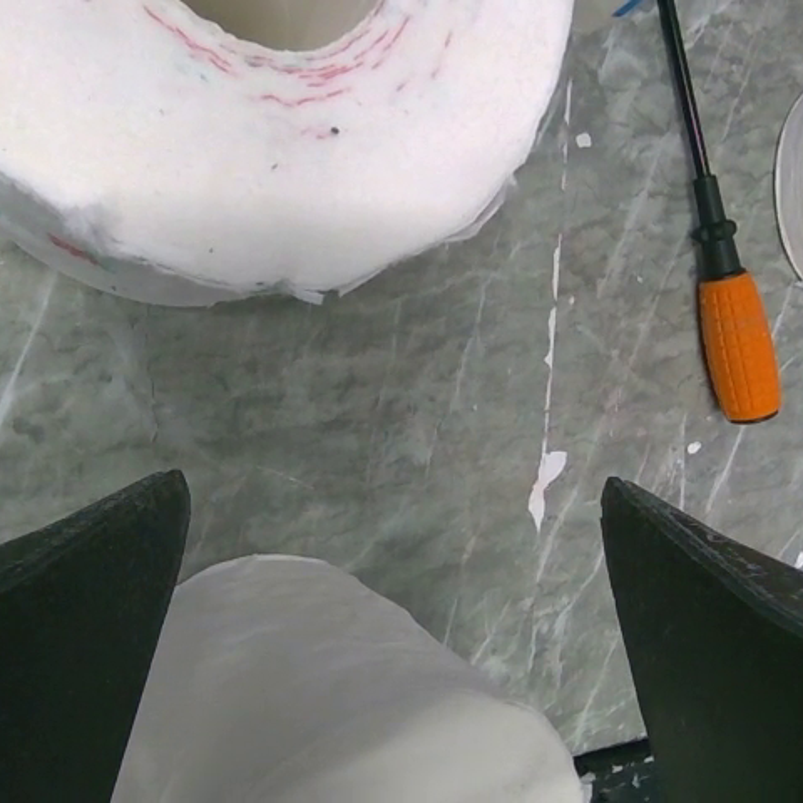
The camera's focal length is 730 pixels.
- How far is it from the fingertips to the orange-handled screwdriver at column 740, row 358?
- about 8 in
